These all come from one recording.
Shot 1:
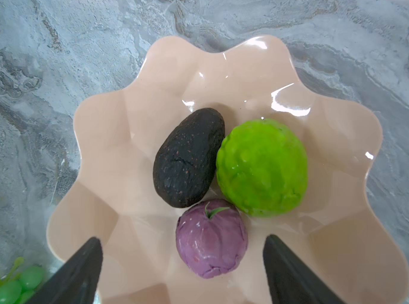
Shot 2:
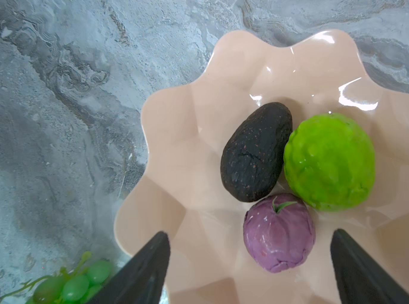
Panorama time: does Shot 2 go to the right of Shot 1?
no

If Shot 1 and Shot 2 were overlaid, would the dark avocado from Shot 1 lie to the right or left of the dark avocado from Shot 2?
left

